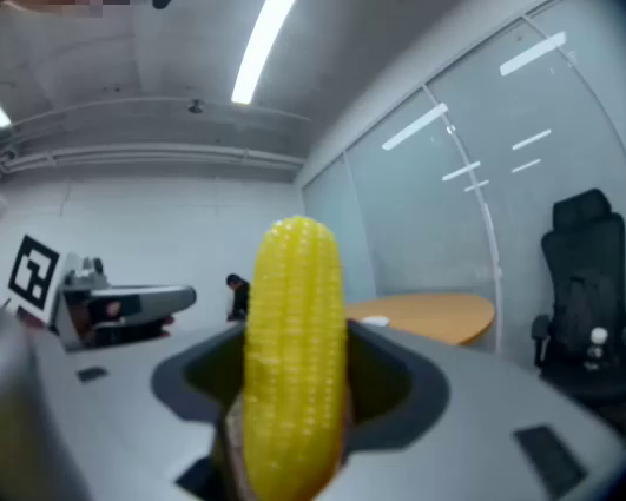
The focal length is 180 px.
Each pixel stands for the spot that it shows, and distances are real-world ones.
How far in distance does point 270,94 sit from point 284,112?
518 mm

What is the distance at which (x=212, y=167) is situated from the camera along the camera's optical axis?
243.6 centimetres

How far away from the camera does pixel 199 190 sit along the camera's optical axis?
228.7 cm

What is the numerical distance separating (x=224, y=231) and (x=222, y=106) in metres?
1.897

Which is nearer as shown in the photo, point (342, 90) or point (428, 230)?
point (428, 230)

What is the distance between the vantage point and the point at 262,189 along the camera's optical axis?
9.105 feet

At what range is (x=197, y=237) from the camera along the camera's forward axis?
7.182 feet

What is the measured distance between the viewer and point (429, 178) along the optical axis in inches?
48.47

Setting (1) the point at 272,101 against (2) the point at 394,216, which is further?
(1) the point at 272,101

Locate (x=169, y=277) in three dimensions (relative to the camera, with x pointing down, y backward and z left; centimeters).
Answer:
(39.6, -192.8, 190.2)

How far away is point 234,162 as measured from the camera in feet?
7.296

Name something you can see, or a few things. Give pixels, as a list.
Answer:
- corn cob [295,341]

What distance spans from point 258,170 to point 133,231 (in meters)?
2.209

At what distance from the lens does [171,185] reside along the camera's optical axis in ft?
6.837

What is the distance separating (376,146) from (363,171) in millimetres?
289

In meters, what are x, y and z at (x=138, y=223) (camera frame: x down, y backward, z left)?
(-0.344, -1.792, 2.427)

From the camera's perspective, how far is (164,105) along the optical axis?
147.8cm

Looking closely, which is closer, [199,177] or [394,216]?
[394,216]
